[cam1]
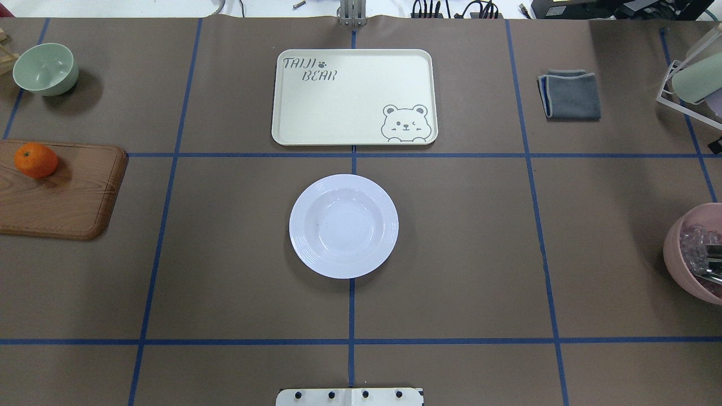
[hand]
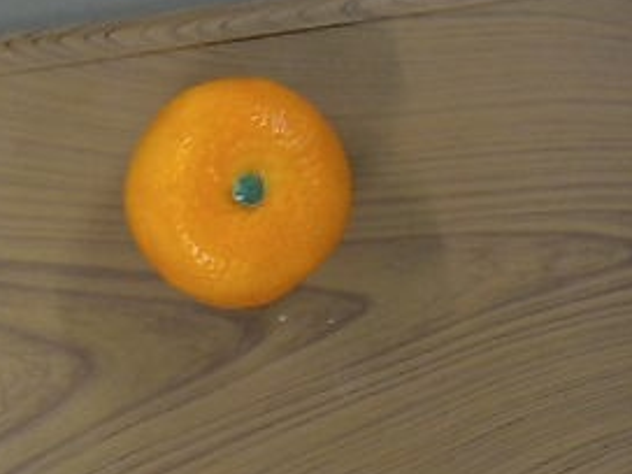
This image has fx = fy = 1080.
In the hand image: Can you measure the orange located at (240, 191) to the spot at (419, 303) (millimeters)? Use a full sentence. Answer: The vector from the orange located at (240, 191) to the spot at (419, 303) has a length of 91 millimetres.
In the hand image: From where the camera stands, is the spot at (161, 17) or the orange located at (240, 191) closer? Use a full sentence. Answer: Of the spot at (161, 17) and the orange located at (240, 191), nearest the camera position is the orange located at (240, 191).
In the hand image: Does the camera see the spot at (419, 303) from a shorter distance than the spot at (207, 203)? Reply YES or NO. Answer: NO
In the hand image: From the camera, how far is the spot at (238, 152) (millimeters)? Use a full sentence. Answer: The camera is separated from the spot at (238, 152) by 317 millimetres.
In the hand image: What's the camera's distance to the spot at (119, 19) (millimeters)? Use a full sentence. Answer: The camera is separated from the spot at (119, 19) by 366 millimetres.
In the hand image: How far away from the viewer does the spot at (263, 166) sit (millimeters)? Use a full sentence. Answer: The camera's distance to the spot at (263, 166) comes out to 317 millimetres.
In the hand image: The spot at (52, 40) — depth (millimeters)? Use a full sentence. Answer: Relative to the camera, the spot at (52, 40) sits at a depth of 358 millimetres.
